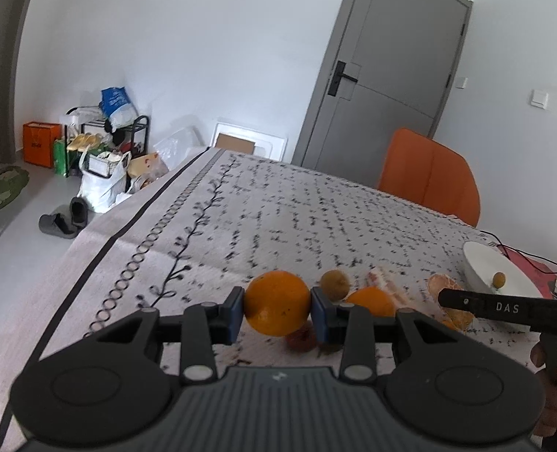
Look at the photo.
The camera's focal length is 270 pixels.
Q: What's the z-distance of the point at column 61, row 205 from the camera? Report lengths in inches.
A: 51.0
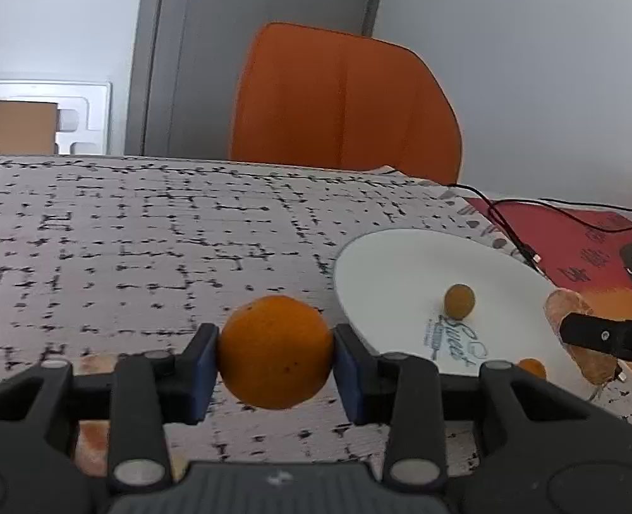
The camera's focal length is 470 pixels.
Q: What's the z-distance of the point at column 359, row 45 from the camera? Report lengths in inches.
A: 32.8
